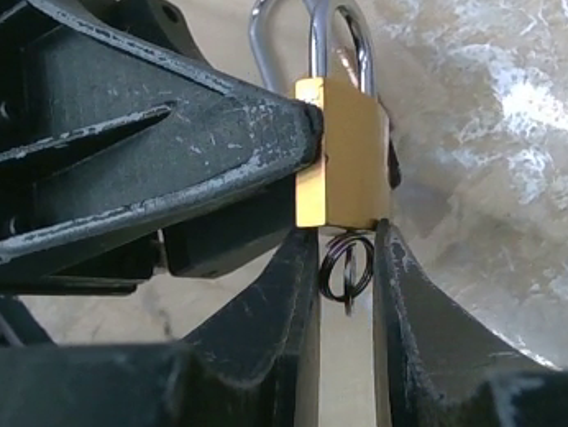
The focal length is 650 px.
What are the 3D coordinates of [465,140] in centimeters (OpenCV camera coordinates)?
(7.2, -2.9, 24.9)

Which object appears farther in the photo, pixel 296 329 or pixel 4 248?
pixel 4 248

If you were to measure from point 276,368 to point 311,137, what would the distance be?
0.208 feet

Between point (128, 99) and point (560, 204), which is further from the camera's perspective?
point (560, 204)

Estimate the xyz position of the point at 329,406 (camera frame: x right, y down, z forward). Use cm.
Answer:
(2.0, 8.2, 28.2)

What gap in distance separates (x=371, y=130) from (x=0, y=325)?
1.481 ft

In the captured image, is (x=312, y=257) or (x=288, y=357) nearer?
(x=288, y=357)

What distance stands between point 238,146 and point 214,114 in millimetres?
10

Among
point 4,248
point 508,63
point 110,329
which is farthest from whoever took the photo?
point 110,329

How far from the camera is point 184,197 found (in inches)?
5.37

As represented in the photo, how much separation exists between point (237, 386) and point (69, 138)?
12.0 centimetres

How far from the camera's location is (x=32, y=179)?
0.532 feet

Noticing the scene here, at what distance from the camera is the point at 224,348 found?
0.264 feet

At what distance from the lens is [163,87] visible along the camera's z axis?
0.15m

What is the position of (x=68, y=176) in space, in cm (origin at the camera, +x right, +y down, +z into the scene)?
(-5.1, -0.9, 15.9)

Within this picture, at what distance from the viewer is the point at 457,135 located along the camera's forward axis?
251 millimetres

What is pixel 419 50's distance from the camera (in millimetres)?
269

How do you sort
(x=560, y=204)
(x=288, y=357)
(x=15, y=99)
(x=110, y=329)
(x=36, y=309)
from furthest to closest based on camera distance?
(x=36, y=309) > (x=110, y=329) > (x=560, y=204) > (x=15, y=99) > (x=288, y=357)

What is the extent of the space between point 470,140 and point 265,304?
173 millimetres

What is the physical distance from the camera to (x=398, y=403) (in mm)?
73

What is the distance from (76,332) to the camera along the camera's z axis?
43.8cm

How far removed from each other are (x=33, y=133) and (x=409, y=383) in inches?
5.16

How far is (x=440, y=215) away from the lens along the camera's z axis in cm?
25.2
